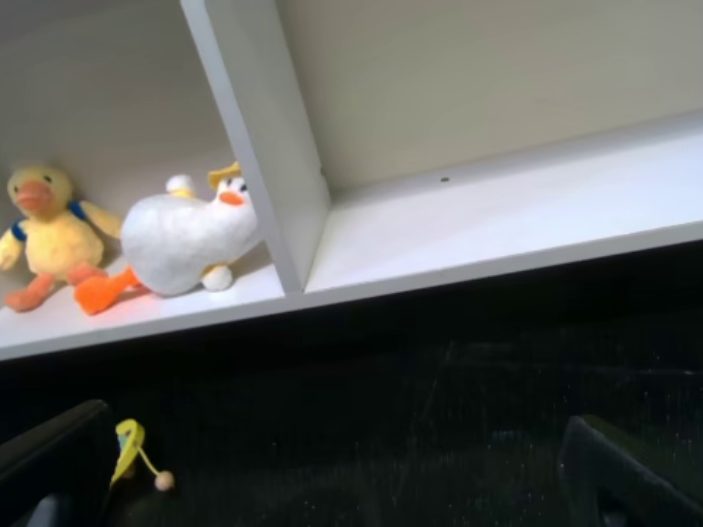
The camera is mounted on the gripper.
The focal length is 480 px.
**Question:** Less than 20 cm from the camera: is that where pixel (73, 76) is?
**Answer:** no

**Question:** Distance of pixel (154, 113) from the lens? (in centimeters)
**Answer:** 43.5 cm

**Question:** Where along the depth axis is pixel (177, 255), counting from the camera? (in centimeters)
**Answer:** 34.4 cm

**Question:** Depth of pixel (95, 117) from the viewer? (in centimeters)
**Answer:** 44.0 cm

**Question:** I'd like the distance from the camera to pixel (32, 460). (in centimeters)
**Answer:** 7.2 cm

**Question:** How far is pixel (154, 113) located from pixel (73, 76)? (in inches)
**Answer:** 3.0 in

